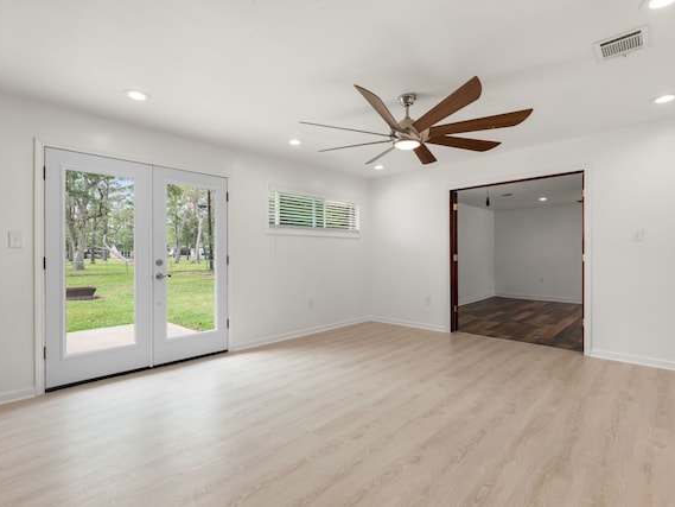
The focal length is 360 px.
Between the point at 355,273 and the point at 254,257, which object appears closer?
the point at 254,257

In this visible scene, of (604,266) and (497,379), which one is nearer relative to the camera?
(497,379)

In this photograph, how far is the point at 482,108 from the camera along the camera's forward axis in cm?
334

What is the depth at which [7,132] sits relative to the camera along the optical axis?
9.80 ft

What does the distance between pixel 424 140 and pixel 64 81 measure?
9.43 ft

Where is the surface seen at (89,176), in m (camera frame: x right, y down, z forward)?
(-2.41, -0.75, 3.43)

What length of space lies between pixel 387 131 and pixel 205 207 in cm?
229

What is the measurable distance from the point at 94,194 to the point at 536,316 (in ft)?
23.1

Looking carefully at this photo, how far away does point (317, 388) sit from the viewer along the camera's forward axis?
322cm

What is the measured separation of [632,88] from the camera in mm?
2984

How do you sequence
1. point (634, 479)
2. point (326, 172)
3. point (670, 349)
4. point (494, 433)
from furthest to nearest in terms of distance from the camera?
point (326, 172) → point (670, 349) → point (494, 433) → point (634, 479)

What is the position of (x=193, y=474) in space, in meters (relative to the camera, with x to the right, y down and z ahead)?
(-0.80, 1.23, 1.98)

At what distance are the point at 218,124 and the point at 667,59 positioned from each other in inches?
147

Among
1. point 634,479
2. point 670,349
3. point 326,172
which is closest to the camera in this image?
point 634,479

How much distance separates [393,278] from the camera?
611 cm

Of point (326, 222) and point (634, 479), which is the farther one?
point (326, 222)

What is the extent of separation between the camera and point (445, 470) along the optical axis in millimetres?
2031

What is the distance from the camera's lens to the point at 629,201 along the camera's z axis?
3.92 metres

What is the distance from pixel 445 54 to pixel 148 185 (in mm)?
3123

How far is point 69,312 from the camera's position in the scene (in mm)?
3287

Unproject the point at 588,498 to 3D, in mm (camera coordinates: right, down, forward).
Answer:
(1262, 1226, 1798)

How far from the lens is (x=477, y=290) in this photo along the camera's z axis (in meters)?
8.69

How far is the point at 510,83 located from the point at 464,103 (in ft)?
2.68
